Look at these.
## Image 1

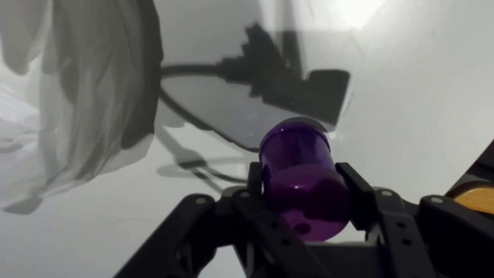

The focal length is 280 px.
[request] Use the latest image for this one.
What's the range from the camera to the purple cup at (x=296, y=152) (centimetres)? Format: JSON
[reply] {"value_cm": 15.0}
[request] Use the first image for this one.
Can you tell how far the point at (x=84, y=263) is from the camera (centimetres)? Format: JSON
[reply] {"value_cm": 32.5}
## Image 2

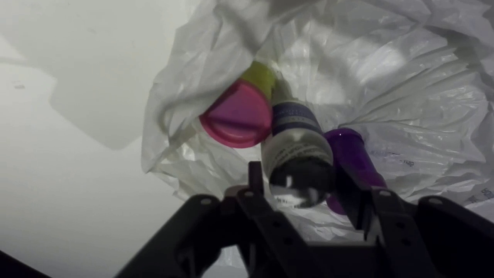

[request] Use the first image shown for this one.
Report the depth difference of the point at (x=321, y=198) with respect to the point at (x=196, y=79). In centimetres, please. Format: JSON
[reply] {"value_cm": -6.0}
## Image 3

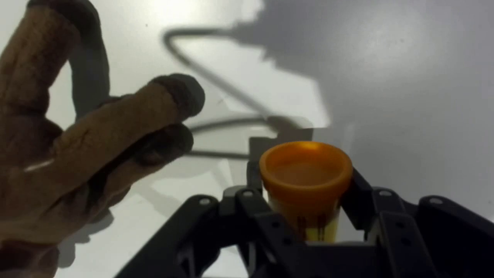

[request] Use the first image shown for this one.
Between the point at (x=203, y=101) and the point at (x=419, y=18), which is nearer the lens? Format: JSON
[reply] {"value": "point at (x=419, y=18)"}
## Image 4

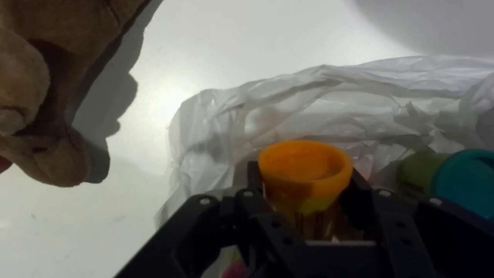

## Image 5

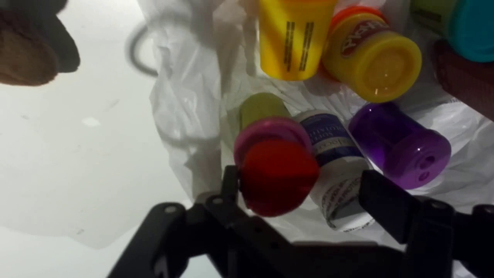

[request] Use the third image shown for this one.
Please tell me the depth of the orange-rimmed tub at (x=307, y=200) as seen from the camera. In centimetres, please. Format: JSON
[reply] {"value_cm": 13.4}
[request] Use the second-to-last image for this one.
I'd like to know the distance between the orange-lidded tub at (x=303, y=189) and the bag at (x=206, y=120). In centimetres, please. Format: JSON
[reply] {"value_cm": 9.3}
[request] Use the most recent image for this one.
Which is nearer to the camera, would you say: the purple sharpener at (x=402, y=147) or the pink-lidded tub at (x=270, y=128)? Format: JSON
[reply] {"value": "pink-lidded tub"}
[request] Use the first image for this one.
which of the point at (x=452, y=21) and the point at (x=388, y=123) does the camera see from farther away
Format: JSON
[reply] {"value": "point at (x=388, y=123)"}
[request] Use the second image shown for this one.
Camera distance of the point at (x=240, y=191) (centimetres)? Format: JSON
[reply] {"value_cm": 12.7}
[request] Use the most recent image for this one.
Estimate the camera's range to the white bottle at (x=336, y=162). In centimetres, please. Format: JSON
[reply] {"value_cm": 16.8}
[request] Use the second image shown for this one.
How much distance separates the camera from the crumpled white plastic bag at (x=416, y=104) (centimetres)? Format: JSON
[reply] {"value_cm": 22.0}
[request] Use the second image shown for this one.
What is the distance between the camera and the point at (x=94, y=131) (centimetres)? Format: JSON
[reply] {"value_cm": 29.5}
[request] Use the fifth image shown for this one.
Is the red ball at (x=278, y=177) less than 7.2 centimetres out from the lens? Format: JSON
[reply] {"value": false}
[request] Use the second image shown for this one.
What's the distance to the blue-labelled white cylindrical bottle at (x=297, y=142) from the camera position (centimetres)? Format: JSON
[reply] {"value_cm": 17.9}
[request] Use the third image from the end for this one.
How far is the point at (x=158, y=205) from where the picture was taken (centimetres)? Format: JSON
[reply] {"value_cm": 24.0}
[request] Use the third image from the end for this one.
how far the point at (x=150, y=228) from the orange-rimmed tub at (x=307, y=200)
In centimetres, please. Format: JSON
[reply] {"value_cm": 17.0}
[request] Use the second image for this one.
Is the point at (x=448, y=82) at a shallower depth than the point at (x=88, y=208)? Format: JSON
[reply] {"value": true}
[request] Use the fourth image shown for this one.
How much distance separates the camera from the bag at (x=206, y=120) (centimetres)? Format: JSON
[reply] {"value_cm": 20.0}
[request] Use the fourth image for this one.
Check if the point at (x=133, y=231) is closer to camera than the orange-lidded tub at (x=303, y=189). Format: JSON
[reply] {"value": false}
